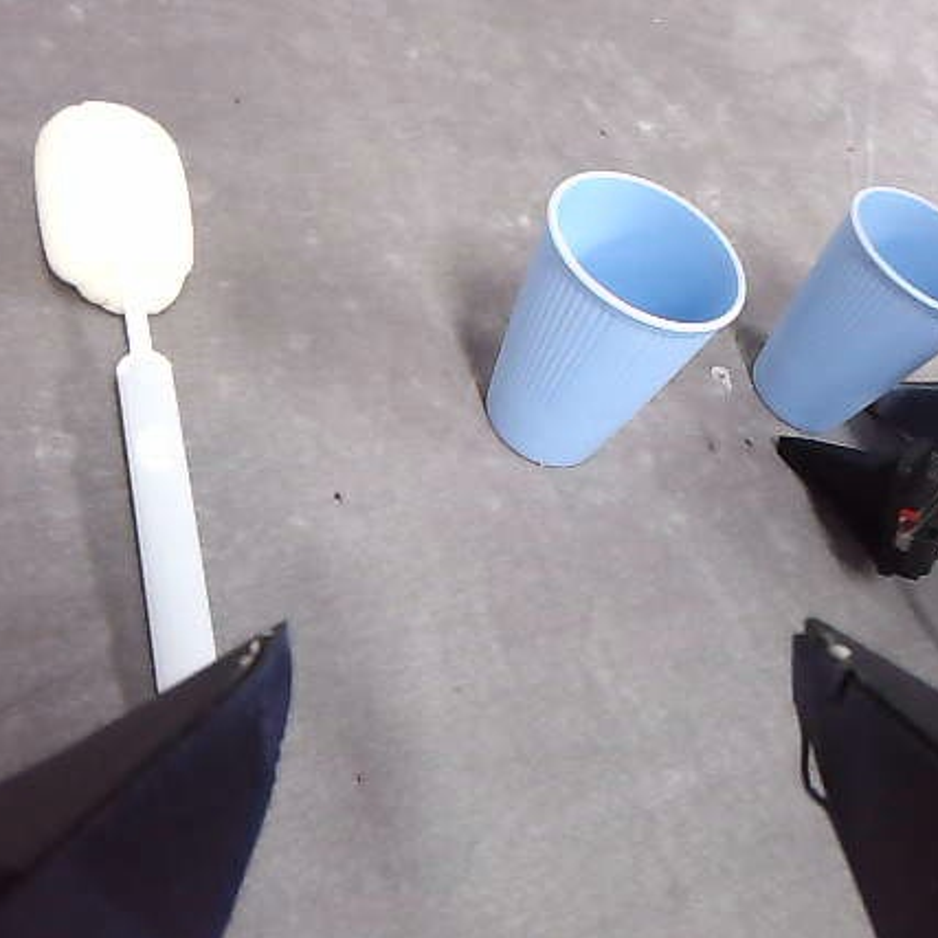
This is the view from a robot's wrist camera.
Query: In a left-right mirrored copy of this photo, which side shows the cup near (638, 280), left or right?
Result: left
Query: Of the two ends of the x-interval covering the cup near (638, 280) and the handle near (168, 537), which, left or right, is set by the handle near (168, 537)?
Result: left
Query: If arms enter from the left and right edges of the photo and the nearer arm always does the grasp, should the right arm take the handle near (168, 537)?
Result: no
